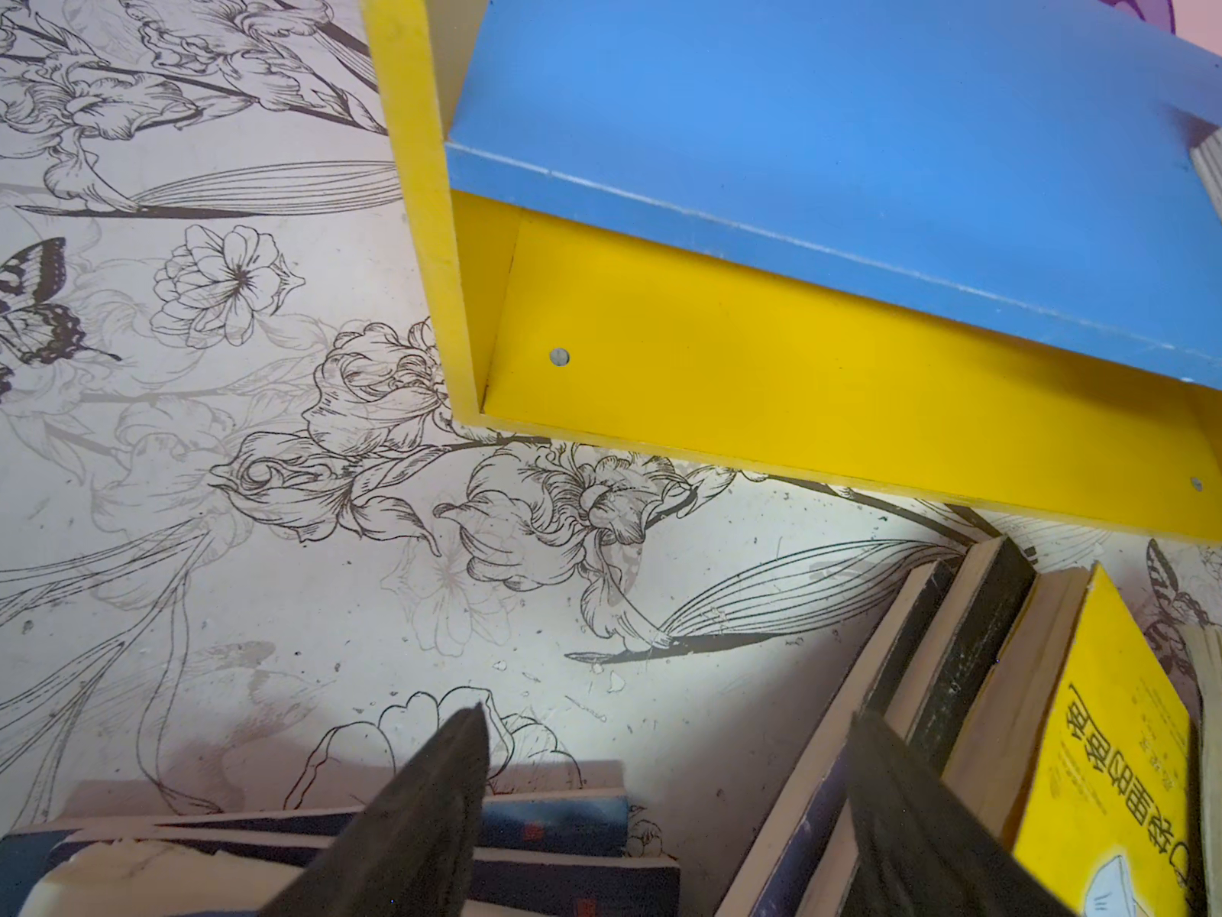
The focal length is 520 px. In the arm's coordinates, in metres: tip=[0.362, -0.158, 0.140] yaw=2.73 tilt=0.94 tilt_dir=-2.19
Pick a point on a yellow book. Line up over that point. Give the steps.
Yellow book: pixel (1104, 845)
Spot straight below the gripper: (571, 726)
Offset right in the picture ≈ 0.173 m
Offset up in the picture ≈ -0.035 m
Picture right, in the arm's axes = (cos(yaw), sin(yaw)) = (cos(2.73), sin(2.73)) = (-0.916, 0.400)
Picture up, in the arm's axes = (-sin(yaw), cos(yaw)) = (-0.400, -0.916)
Move = offset right * picture right + offset up * picture up = 0.173 * (-0.916, 0.400) + (-0.035) * (-0.400, -0.916) = (-0.144, 0.101) m
Goal = tip + move = (0.362, -0.158) + (-0.144, 0.101) = (0.218, -0.057) m
Length of the move = sqrt((-0.144)^2 + 0.101^2) = 0.176 m
Lined up already (within 0.02 m)? 0.176 >= 0.02, so no
